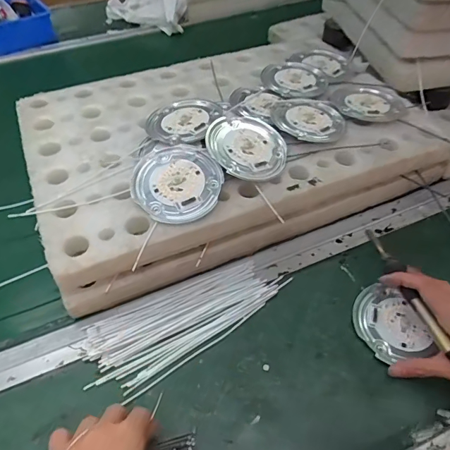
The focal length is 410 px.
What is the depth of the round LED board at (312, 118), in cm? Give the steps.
Edge pixels: (270, 118), (345, 123)
Actual span ≈ 10.4 cm
Span in pixels = √((345 − 270)² + (123 − 118)²) = 75 px
Distance from the camera = focal length × actual span ÷ span in pixels = 410 × 10.4 ÷ 75 = 56.9 cm
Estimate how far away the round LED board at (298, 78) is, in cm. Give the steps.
Edge pixels: (260, 79), (327, 81)
Actual span ≈ 10.4 cm
Span in pixels = √((327 − 260)² + (81 − 79)²) = 67 px
Distance from the camera = focal length × actual span ÷ span in pixels = 410 × 10.4 ÷ 67 = 63.6 cm
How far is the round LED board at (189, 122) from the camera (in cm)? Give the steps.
Edge pixels: (145, 120), (224, 115)
Actual span ≈ 10.7 cm
Span in pixels = √((224 − 145)² + (120 − 115)²) = 79 px
Distance from the camera = focal length × actual span ÷ span in pixels = 410 × 10.7 ÷ 79 = 55.5 cm
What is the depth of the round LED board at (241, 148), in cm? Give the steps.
Edge pixels: (206, 147), (287, 147)
Actual span ≈ 10.4 cm
Span in pixels = 287 − 206 = 81 px
Distance from the camera = focal length × actual span ÷ span in pixels = 410 × 10.4 ÷ 81 = 52.6 cm
